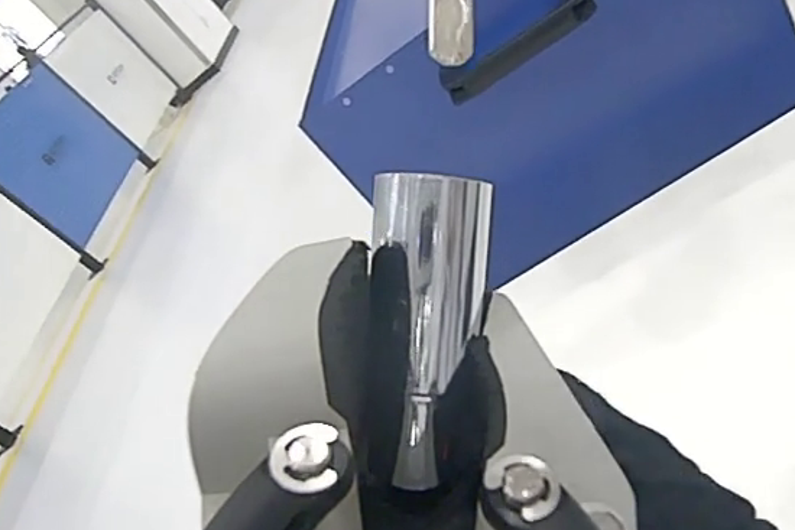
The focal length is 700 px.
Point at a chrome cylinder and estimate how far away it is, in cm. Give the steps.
Location: (435, 218)
Edges: (424, 489), (433, 176)
Apparent size = sqrt((433 - 424)**2 + (489 - 176)**2) = 313 px
Real size ~ 5.1 cm
Distance from the camera = focal length * real size / apparent size = 700 * 5.1 / 313 = 11.4 cm
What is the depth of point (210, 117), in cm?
523.7
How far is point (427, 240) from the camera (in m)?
0.11
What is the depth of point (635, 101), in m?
0.62
